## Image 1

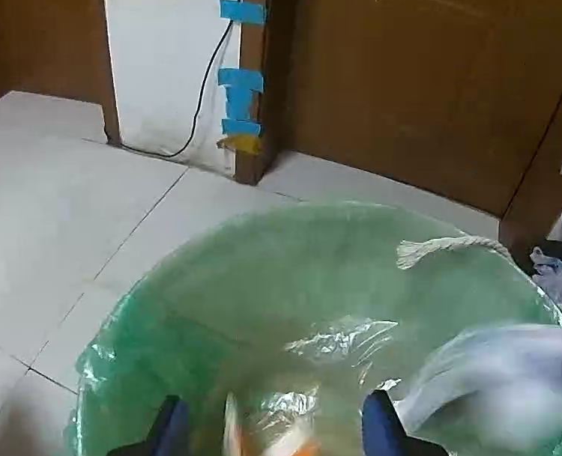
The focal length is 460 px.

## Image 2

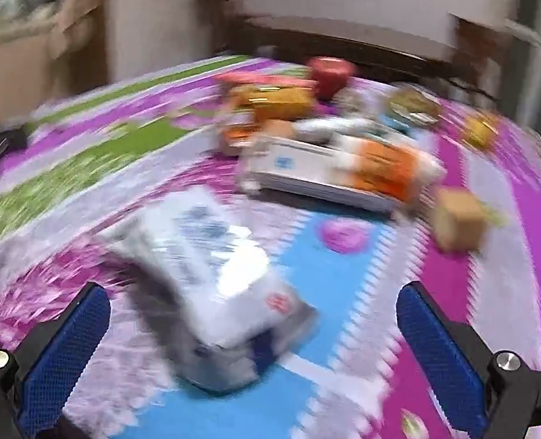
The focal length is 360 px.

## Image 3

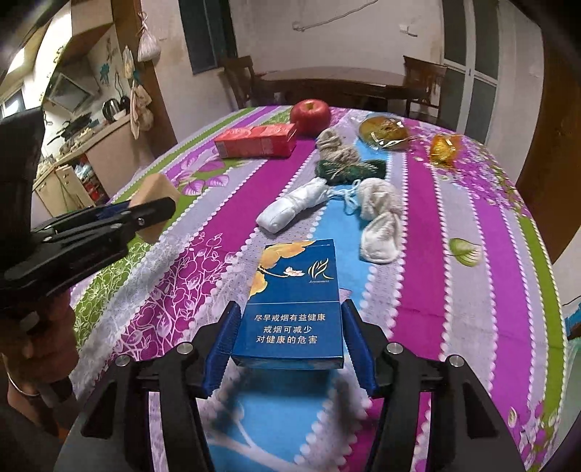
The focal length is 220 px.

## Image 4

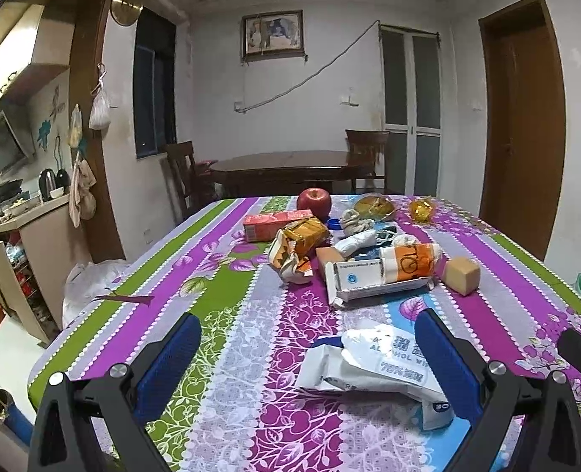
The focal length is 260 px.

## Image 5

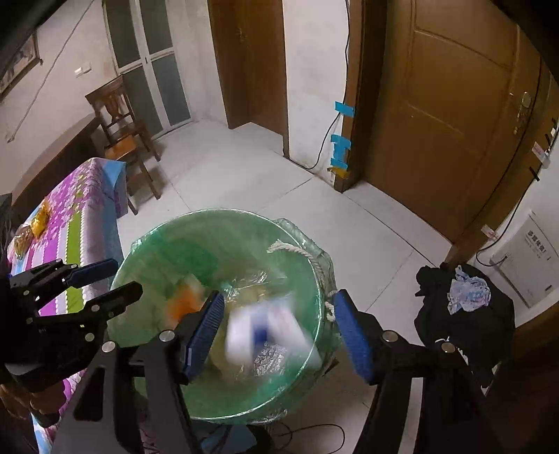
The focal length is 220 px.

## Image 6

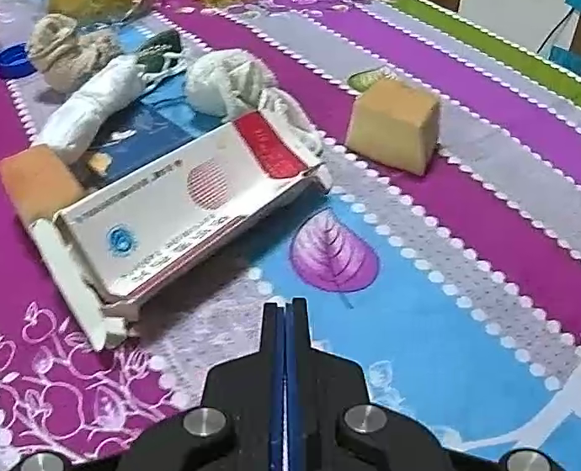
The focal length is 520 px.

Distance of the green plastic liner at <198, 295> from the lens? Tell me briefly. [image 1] Seen from the camera, the green plastic liner at <198, 295> lies at a depth of 9.2in.
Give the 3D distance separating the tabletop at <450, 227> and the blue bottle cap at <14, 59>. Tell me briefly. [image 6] Straight-line distance, the tabletop at <450, 227> to the blue bottle cap at <14, 59>: 13.4in.
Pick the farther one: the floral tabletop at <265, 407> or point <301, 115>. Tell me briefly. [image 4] For the floral tabletop at <265, 407> versus point <301, 115>, the deeper object is point <301, 115>.
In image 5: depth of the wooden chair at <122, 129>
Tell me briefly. The z-distance from the camera to the wooden chair at <122, 129> is 60.2in.
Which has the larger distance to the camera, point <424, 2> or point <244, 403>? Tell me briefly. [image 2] Between point <424, 2> and point <244, 403>, the one lying at greater depth is point <424, 2>.
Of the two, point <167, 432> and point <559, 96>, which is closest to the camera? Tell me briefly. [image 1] Measured from the camera, the closer of point <167, 432> and point <559, 96> is point <167, 432>.
